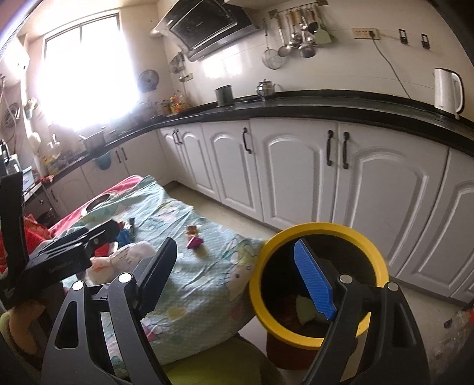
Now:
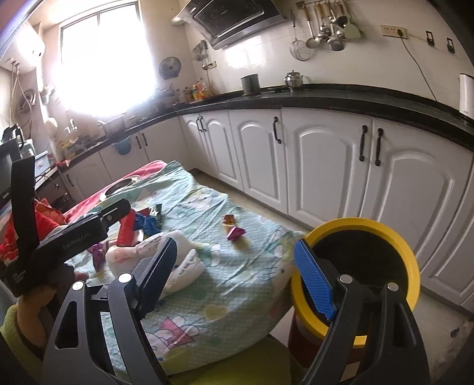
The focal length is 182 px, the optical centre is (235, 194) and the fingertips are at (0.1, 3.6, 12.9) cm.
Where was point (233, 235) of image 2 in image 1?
[193, 244]
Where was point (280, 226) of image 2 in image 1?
[237, 234]
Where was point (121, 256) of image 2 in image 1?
[98, 265]
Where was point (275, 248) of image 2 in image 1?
[231, 255]
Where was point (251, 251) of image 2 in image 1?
[209, 258]
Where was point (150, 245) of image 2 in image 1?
[121, 254]
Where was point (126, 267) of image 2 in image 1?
[102, 275]
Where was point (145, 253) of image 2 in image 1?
[117, 262]
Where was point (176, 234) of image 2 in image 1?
[142, 244]
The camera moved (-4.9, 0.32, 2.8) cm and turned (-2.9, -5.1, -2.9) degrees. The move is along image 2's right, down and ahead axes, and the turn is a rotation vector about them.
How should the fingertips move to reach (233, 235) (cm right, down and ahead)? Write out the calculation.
Match in image 1: (193, 244)
Lens distortion: too large to triangulate
Depth ≈ 29.4 cm
Right of the camera = (x − centre x) × depth / focal length = (233 − 235) × 29.4 / 182 = -0.3 cm
Down from the camera = (y − centre y) × depth / focal length = (235 − 194) × 29.4 / 182 = 6.6 cm
From the fingertips = (right, down, depth) − fingertips = (-0.3, 6.6, 29.4) − (0.1, 3.6, 12.9) = (-0.4, 3.0, 16.5) cm
Is that point where the fingertips would close? no
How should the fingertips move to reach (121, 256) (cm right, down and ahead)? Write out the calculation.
Match in image 1: (98, 265)
Lens distortion: too large to triangulate
Depth ≈ 24.1 cm
Right of the camera ≈ -18.4 cm
Down from the camera ≈ 10.0 cm
From the fingertips = (right, down, depth) − fingertips = (-18.4, 10.0, 24.1) − (0.1, 3.6, 12.9) = (-18.5, 6.4, 11.2) cm
Is that point where the fingertips would close? no
